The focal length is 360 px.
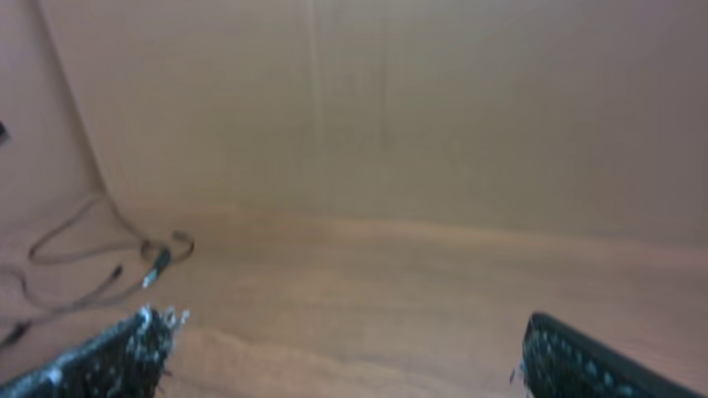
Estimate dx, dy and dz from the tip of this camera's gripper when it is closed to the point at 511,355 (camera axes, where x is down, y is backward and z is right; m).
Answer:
(0.166, -0.357, 0.204)

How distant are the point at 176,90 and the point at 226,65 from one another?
0.497 feet

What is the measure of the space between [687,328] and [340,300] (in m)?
0.47

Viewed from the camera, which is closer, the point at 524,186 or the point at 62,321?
the point at 62,321

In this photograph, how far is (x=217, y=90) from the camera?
2.566 ft

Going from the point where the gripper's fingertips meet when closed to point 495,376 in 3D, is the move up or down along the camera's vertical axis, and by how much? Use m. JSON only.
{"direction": "down", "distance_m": 0.181}

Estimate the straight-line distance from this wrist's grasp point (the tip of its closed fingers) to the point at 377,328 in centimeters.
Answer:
44.2

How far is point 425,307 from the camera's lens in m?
0.54

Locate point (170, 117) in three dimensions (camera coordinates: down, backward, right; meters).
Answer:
(-0.190, -0.850, -0.428)

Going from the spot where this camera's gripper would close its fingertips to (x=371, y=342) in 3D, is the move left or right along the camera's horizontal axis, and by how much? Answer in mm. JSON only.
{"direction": "right", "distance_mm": 28}

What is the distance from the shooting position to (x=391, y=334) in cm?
49.9

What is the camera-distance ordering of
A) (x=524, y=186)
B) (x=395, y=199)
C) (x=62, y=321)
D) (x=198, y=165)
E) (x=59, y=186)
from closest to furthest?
(x=62, y=321), (x=524, y=186), (x=395, y=199), (x=198, y=165), (x=59, y=186)

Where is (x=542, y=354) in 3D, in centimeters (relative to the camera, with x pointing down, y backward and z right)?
(3.8, -8.7, 4.7)

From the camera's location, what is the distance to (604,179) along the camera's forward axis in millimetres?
634

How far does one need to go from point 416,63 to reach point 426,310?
424 millimetres

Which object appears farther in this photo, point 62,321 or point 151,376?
point 62,321

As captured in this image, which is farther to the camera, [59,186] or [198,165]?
[59,186]

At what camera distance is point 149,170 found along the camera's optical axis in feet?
3.10

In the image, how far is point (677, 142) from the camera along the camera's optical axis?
1.897 ft

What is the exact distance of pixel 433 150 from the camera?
0.70 m

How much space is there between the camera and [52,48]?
0.86 meters

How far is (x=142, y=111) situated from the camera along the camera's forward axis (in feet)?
2.84

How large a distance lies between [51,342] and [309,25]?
664mm

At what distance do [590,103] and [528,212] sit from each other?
221 mm

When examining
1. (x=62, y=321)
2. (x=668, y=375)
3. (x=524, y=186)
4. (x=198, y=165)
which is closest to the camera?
(x=668, y=375)

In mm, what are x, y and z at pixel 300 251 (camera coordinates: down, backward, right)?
(104, -695, -97)

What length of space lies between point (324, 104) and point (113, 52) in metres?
0.52
